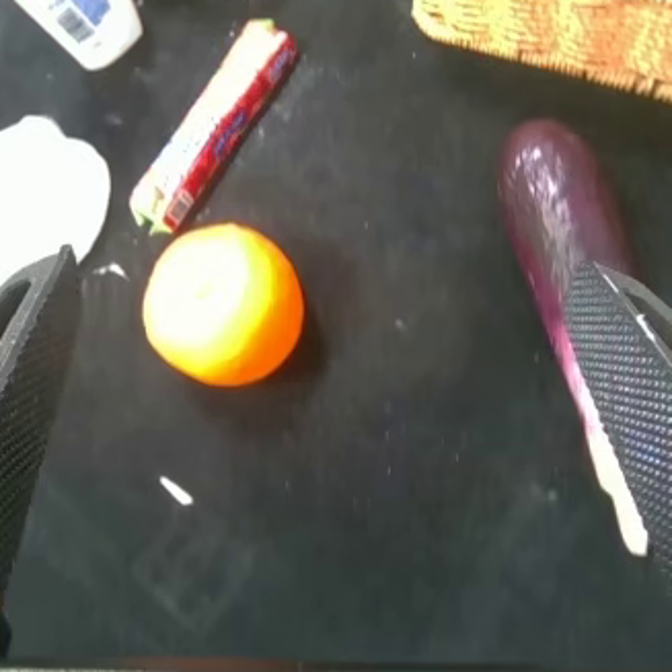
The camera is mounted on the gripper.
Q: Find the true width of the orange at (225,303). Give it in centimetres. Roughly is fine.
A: 7
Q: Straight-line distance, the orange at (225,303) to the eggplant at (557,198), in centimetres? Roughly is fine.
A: 14
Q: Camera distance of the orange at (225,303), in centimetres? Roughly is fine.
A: 29
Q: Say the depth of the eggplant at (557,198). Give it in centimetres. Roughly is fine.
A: 26
